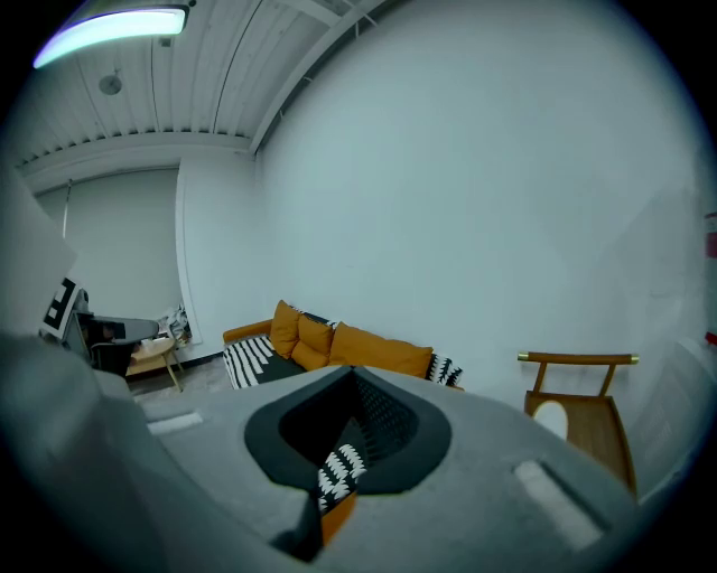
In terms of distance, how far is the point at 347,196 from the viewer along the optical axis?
0.832m

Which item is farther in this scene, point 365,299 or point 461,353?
point 365,299

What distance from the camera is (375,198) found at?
718 millimetres

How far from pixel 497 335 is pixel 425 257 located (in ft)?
1.226

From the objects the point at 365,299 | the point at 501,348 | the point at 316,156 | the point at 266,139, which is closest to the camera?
the point at 501,348

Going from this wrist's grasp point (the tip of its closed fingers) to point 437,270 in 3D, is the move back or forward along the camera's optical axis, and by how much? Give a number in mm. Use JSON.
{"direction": "forward", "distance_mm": 472}

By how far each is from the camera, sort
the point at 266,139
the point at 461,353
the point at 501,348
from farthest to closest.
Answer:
the point at 266,139, the point at 461,353, the point at 501,348

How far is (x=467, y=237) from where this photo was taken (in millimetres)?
487

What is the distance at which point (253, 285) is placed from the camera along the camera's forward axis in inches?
76.76

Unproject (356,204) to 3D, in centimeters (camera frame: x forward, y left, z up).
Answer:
(79.9, -1.8, 39.3)

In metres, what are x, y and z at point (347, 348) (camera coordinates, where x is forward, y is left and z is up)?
(0.745, 0.025, -0.302)

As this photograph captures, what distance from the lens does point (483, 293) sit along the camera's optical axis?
47.4 centimetres

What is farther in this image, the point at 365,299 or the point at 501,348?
the point at 365,299

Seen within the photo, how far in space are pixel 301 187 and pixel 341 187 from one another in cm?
45.0

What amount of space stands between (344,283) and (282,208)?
991 millimetres

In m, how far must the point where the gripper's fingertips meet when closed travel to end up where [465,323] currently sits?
0.588

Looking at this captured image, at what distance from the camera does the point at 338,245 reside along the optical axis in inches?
36.68

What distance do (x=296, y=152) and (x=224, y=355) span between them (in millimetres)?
1854

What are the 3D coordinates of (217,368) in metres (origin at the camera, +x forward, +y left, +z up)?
(1.509, 1.546, -0.985)

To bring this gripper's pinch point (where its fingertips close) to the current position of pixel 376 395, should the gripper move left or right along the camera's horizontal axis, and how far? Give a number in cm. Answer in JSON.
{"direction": "right", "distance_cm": 1.9}

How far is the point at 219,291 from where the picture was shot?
168.5 centimetres

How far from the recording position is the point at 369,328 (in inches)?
33.59

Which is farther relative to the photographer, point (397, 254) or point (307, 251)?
point (307, 251)

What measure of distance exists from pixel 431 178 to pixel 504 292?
0.466 meters

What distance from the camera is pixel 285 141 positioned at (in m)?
1.276

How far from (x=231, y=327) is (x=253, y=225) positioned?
4.264 feet

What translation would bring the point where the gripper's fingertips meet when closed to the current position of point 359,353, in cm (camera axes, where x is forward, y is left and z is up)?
(58.3, -3.2, -24.7)
